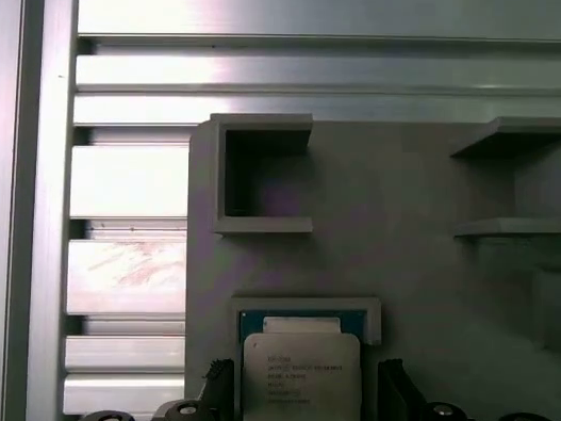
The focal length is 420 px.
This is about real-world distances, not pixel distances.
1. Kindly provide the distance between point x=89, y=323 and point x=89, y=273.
I'd say 2.1 cm.
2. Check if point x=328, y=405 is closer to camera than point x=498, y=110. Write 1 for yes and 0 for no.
1
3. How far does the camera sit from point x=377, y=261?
It's 17.1 cm away.
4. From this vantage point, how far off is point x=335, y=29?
Somewhere near 18.4 cm.
